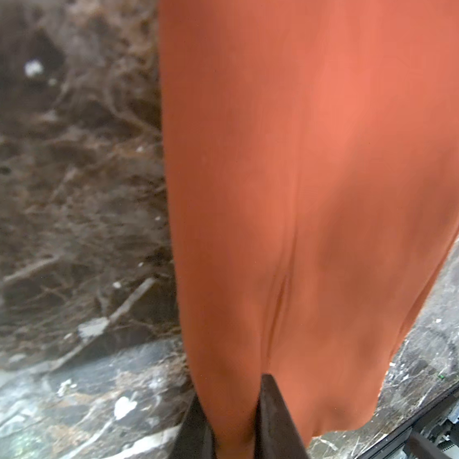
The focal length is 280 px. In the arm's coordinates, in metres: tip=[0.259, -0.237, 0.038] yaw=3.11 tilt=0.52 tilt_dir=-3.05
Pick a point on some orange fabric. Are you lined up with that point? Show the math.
Orange fabric: at (335, 181)
Where the gripper would land: (204, 338)
Gap right in the image ≈ 0.046 m
Gap up in the image ≈ 0.061 m
Image right, in the arm's axes = (cos(yaw), sin(yaw)) = (cos(3.11), sin(3.11)) = (-1.000, 0.032)
Image up, in the arm's axes = (-sin(yaw), cos(yaw)) = (-0.032, -1.000)
Move = gap right * image right + gap up * image up = 0.046 * (-1.000, 0.032) + 0.061 * (-0.032, -1.000) = (-0.048, -0.060) m
Target = tip + move = (0.259, -0.237) + (-0.048, -0.060) = (0.211, -0.297) m
Length of the move = sqrt((-0.048)^2 + (-0.060)^2) = 0.077 m
Lined up (within 0.02 m)? 0.077 >= 0.02, so no
